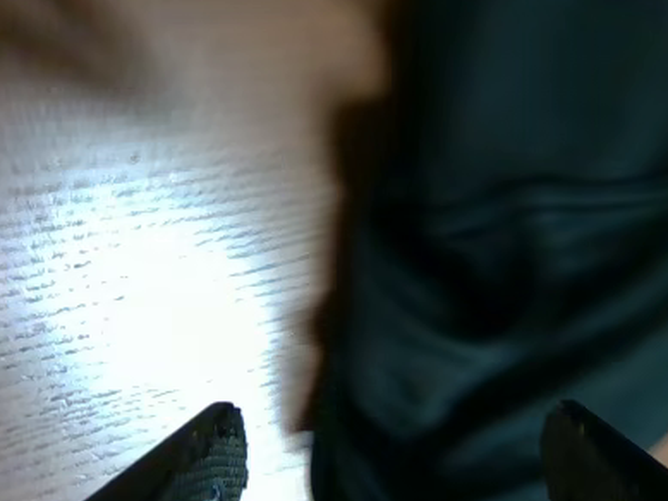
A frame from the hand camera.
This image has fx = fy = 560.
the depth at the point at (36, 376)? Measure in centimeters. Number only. 15.5
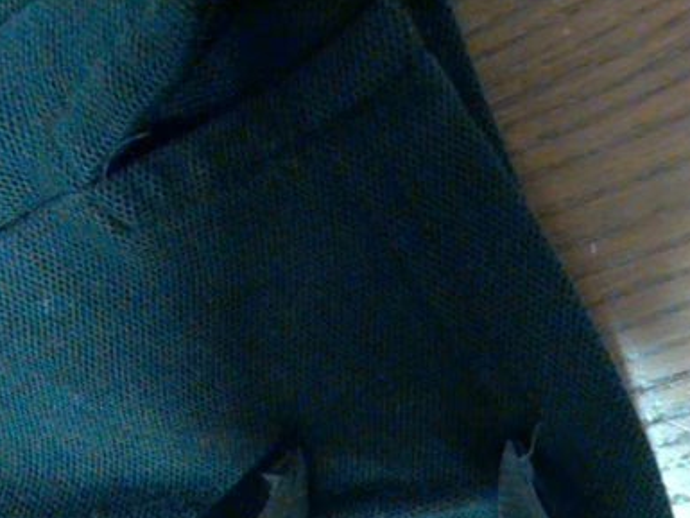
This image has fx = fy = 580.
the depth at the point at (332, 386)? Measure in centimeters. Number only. 9.2
